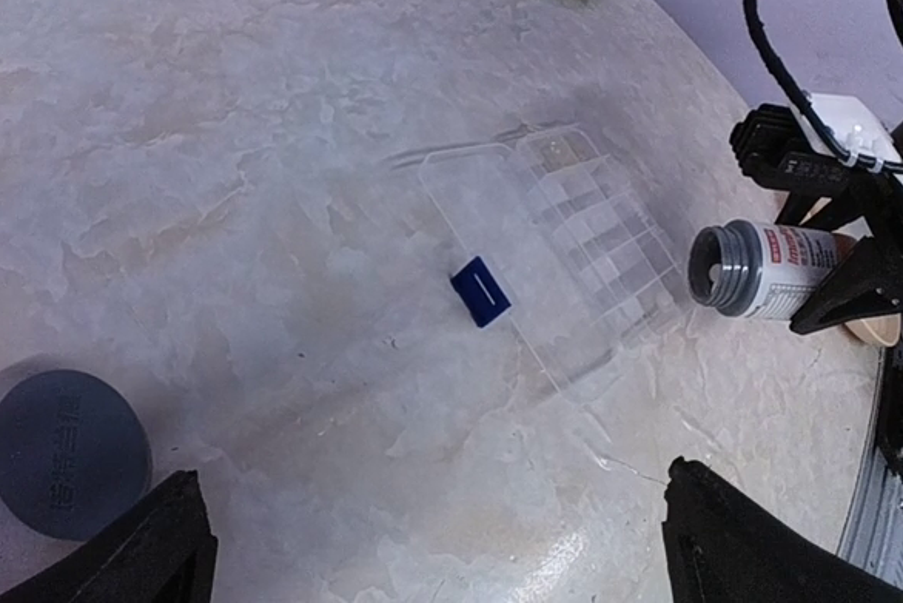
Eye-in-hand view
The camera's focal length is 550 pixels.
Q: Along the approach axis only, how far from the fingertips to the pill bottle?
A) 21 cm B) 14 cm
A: B) 14 cm
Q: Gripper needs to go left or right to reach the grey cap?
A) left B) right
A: A) left
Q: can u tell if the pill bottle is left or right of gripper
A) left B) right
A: B) right
